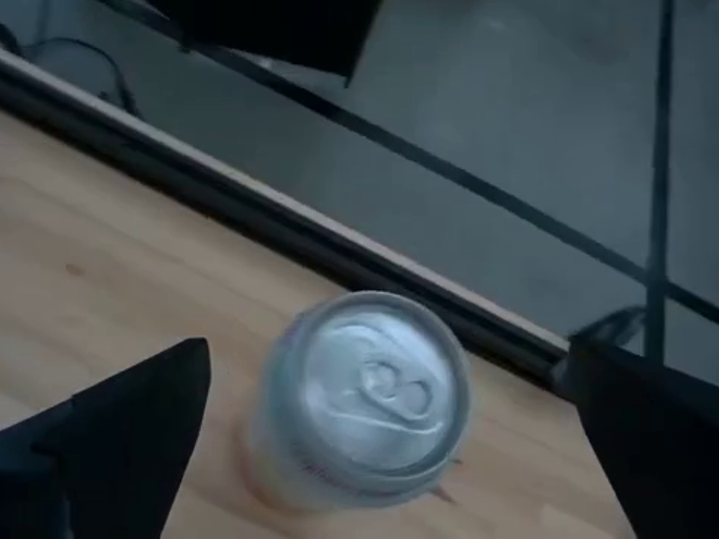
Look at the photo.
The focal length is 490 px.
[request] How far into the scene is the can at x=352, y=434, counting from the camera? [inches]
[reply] about 5.0 in
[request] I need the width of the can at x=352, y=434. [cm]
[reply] about 6.2 cm
